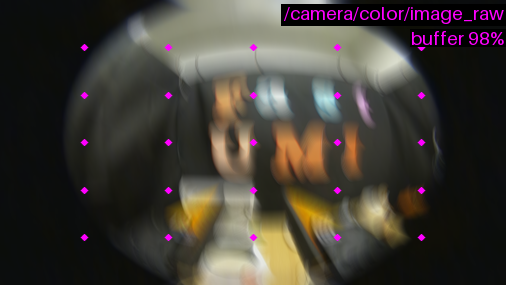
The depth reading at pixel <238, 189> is 38.3 cm.
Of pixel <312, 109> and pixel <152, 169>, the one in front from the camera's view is pixel <152, 169>.
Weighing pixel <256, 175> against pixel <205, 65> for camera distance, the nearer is pixel <256, 175>.
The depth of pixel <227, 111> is 87.5 cm.
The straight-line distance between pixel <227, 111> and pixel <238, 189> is 66.6 cm.
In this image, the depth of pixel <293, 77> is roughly 83.2 cm.
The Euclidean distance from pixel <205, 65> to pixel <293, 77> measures 85.5 cm.
